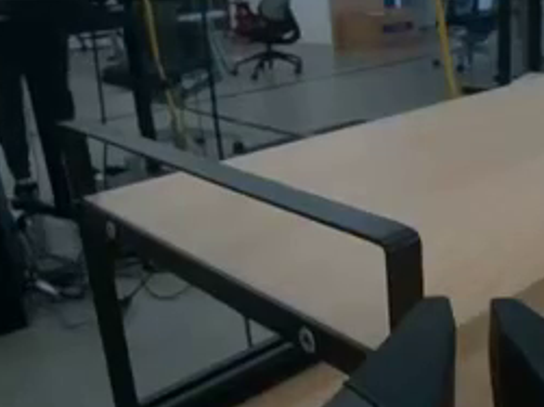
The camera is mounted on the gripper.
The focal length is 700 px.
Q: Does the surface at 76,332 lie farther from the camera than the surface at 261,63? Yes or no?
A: no
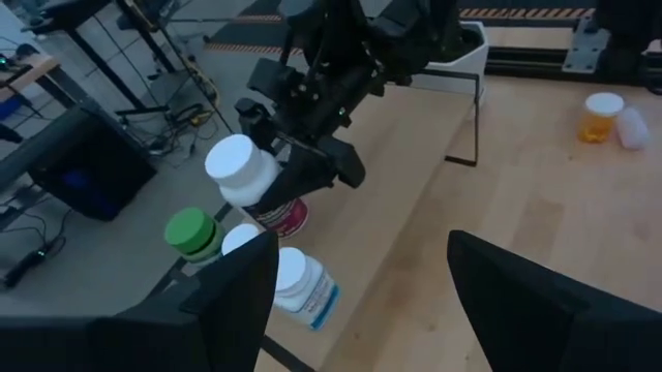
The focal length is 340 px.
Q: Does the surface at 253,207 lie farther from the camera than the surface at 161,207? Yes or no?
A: no
